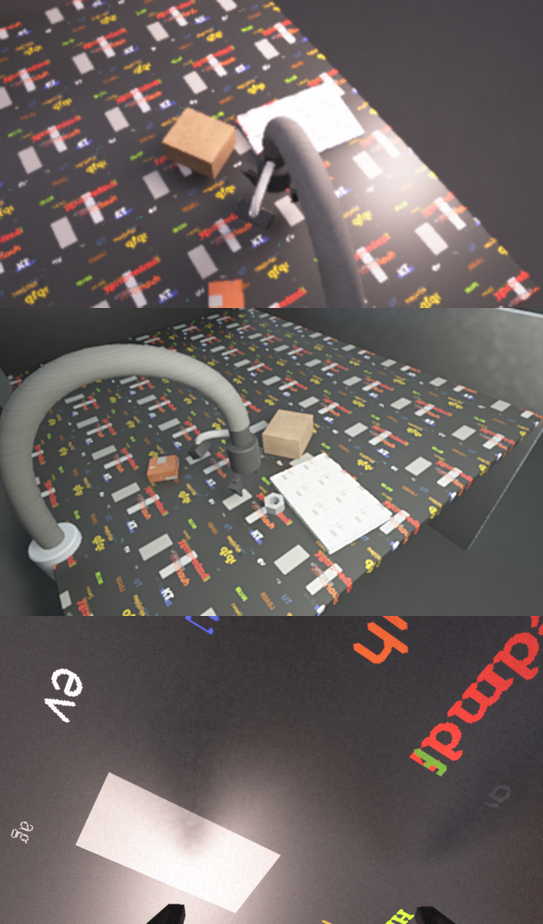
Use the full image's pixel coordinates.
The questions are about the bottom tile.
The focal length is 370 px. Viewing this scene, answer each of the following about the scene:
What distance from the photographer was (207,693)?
0.096 metres

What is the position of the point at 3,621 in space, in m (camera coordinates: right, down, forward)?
(-0.064, -0.035, 0.088)

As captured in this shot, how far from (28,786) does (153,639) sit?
0.059 meters

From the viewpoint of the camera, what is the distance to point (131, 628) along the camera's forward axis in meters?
0.089

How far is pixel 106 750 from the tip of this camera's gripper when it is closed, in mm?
75

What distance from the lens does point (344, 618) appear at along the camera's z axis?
8.8 centimetres

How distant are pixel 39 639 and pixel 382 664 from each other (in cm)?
8.5

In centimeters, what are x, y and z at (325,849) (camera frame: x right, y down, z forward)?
(1.8, 2.6, 11.9)

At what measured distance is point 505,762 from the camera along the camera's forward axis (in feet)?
0.345

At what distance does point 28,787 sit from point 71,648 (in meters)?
0.045

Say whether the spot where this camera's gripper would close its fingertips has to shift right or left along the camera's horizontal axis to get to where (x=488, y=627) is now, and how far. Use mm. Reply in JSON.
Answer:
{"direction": "right", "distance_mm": 44}

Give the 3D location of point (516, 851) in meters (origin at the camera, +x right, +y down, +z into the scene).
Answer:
(0.080, 0.026, 0.120)

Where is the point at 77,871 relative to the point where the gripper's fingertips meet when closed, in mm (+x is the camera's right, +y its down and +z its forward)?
(-74, -9, 10)

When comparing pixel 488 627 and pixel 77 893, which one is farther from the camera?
pixel 77 893

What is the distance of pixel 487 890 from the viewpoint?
0.418 feet

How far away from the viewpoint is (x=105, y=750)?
10.3 centimetres

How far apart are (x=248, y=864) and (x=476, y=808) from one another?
7.3 centimetres

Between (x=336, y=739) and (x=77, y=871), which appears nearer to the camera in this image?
(x=336, y=739)

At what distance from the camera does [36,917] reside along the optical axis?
0.435 ft

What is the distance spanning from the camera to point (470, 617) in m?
0.088

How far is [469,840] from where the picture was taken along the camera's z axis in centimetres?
11.8
